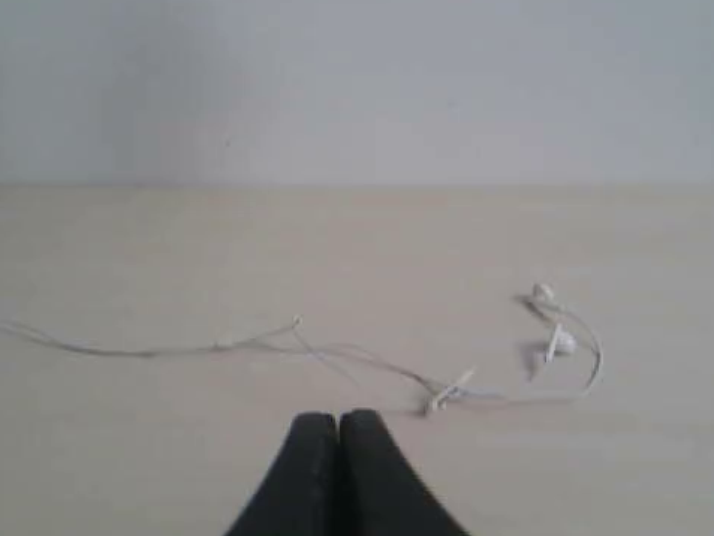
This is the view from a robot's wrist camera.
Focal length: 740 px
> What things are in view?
White wired earphones, a pale wooden-looking surface, a plain wall and dark gripper fingers.
> Could you estimate how much farther pixel (600,122) is from the camera than pixel (603,291)? Report lengths in cm. Tell me briefly.
Depth difference is 12.8 cm.
> Pixel (662,8): less than 100 cm from camera? Return a boolean.
True
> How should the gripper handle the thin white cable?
Grip it gently and lift slowly, without yanking.
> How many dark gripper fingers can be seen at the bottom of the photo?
There are two dark gripper fingers.
> Which object, the earbuds seen at (562,343) or pixel (138,81), has more distance to the camera? Tell me briefly.
It's pixel (138,81).
